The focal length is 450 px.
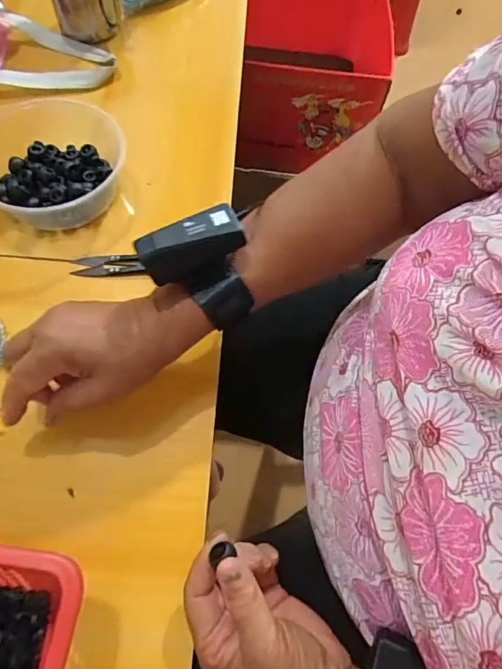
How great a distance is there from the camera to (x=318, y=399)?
1.184ft

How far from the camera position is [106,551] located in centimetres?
34.0

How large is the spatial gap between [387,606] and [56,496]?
246 mm

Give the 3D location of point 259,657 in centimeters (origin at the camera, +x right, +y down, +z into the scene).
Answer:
(0.5, 19.0, 27.5)

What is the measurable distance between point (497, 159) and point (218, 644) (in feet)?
1.09

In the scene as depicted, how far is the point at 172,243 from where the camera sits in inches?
11.33

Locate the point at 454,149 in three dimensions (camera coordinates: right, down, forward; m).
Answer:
(0.115, -0.105, 0.251)

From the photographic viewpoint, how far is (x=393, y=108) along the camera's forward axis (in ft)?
1.02

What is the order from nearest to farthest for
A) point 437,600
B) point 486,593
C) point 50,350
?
point 486,593 < point 437,600 < point 50,350

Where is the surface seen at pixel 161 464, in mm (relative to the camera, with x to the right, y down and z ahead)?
(-71, 102, 364)

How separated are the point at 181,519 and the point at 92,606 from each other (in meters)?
0.08

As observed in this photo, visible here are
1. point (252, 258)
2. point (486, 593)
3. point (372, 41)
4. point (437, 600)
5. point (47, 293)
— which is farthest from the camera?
point (372, 41)

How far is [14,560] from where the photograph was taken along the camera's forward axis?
267mm

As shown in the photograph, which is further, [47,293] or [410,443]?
[47,293]

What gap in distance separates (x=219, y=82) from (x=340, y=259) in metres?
0.53

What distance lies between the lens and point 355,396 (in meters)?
0.32

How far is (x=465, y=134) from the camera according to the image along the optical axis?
242mm

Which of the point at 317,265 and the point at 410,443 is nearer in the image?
the point at 410,443

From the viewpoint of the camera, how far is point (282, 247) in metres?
0.32

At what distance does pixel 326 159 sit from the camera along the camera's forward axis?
0.33 meters

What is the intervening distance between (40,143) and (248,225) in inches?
10.93

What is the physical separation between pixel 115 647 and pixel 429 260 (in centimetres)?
32.0

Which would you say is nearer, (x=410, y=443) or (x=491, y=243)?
(x=491, y=243)
